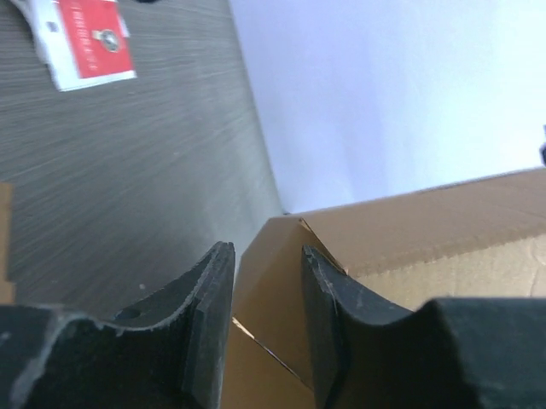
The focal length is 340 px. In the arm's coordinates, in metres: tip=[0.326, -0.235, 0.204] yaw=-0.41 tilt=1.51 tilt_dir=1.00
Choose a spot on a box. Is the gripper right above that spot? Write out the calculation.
Box: at (465, 239)
Spot straight below the gripper: (266, 247)
Gap right in the picture ≈ 0.009 m
Gap up in the picture ≈ -0.006 m, ignoring height (the point only appears above the landing spot because of the viewpoint)
Picture right, in the arm's axes = (cos(yaw), sin(yaw)) = (cos(-0.41), sin(-0.41)) = (0.917, -0.399)
Picture up, in the arm's axes = (-sin(yaw), cos(yaw)) = (0.399, 0.917)
Move = gap right · picture right + gap up · picture up = 0.009 · (0.917, -0.399) + (-0.006) · (0.399, 0.917) = (0.006, -0.009) m
Target = tip + move = (0.326, -0.235) + (0.006, -0.009) = (0.332, -0.244) m
Length of the move = √(0.006² + (-0.009)²) = 0.011 m
Lined up (within 0.02 m)? 0.011 < 0.02, so yes
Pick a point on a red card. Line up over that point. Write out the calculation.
Red card: at (97, 42)
Spot straight below the gripper: (266, 247)
Gap right in the picture ≈ -0.005 m
Gap up in the picture ≈ 0.233 m
Picture right, in the arm's axes = (cos(yaw), sin(yaw)) = (cos(-0.41), sin(-0.41)) = (0.917, -0.399)
Picture up, in the arm's axes = (-sin(yaw), cos(yaw)) = (0.399, 0.917)
Move = gap right · picture right + gap up · picture up = -0.005 · (0.917, -0.399) + 0.233 · (0.399, 0.917) = (0.088, 0.216) m
Target = tip + move = (0.326, -0.235) + (0.088, 0.216) = (0.414, -0.019) m
Length of the move = √(0.088² + 0.216²) = 0.233 m
Lined up before the move (within 0.02 m)? 0.233 ≥ 0.02, so no
